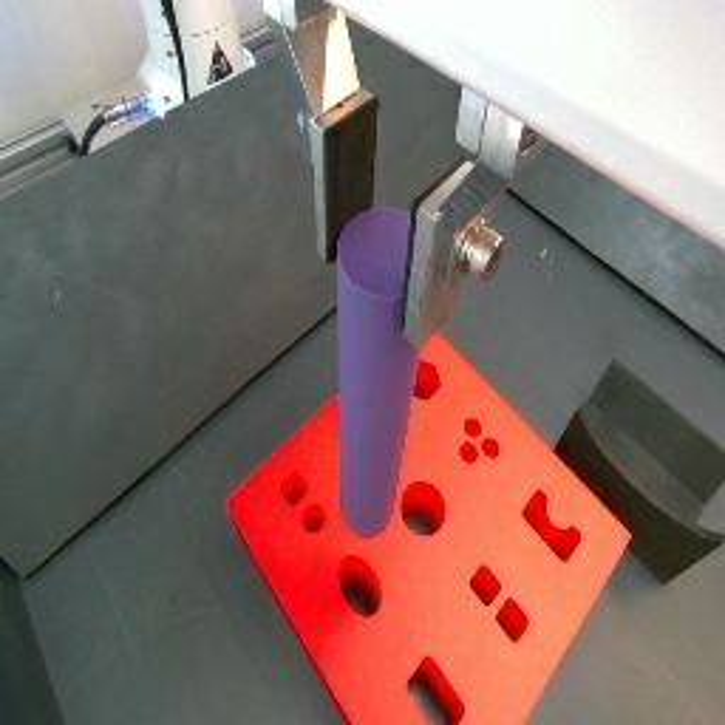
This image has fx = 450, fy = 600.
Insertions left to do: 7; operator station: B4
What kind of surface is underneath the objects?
They are on a plain, dark grey surface.
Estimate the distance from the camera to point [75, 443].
Roughly 14.7 inches from the viewpoint.
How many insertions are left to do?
There are 7 insertions left to do.
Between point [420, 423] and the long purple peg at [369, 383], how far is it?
It's about 8.7 inches.
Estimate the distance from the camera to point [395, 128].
I'd say 21.1 inches.
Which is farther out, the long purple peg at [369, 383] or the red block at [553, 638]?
The red block, it's more distant.
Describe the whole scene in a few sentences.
A metal two-fingered gripper is at the top of a purple cylinder that stands upright over a red board with variously shaped holes. A dark block with a curved side sits to the right of the board. Grey panels stand around the area, and part of a white robot can be seen in the top left.
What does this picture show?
It shows a robot gripper with a purple cylinder above a red board full of differently shaped holes.
